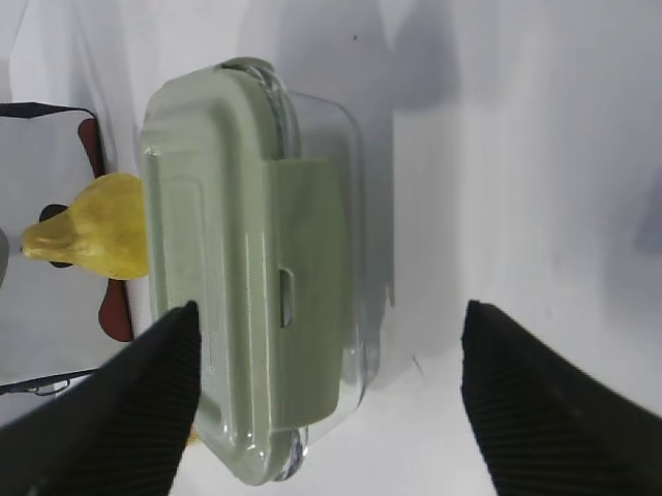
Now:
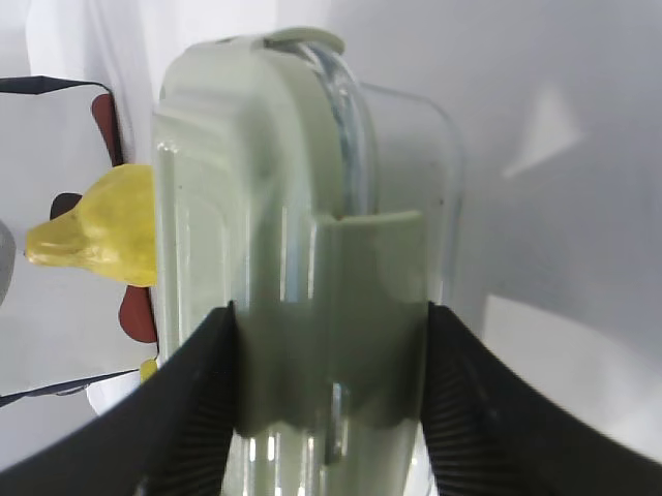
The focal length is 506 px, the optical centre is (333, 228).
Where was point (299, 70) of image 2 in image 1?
[248, 78]
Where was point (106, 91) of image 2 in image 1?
[91, 116]
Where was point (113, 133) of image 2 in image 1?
[97, 152]
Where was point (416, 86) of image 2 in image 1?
[334, 99]
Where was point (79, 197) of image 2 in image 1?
[65, 207]
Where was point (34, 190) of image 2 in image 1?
[25, 201]
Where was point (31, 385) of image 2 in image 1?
[16, 378]
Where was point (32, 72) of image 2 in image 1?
[14, 104]
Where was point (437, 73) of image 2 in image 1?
[346, 90]
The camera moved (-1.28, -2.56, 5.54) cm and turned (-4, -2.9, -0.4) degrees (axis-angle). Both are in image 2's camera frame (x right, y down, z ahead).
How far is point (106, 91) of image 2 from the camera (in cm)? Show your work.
Match in image 1: (91, 116)
Lens distortion: small
With the camera's turn undone = (91, 116) rotated by (4, 2.9, 0.4) degrees = (119, 80)
Disparity in x = 119 - 106 = 13 px
Pixels from centre = 119 - 333 = -214 px
Depth = (focal length * move right - pixels from centre * move ahead) / disparity = (506 * (-1.28) - (-214) * 5.54) / 13 = (-647.68 - (-1185.56)) / 13 = 537.88 / 13 = 41.4 cm
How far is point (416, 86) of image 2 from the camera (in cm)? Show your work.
Match in image 1: (334, 99)
Lens distortion: small
With the camera's turn undone = (334, 99) rotated by (4, 2.9, 0.4) degrees = (361, 61)
Disparity in x = 361 - 416 = -55 px
Pixels from centre = 361 - 333 = 28 px
Depth = (focal length * move right - pixels from centre * move ahead) / disparity = (506 * (-1.28) - 28 * 5.54) / (-55) = (-647.68 - 155.12) / (-55) = -802.8 / (-55) = 14.6 cm
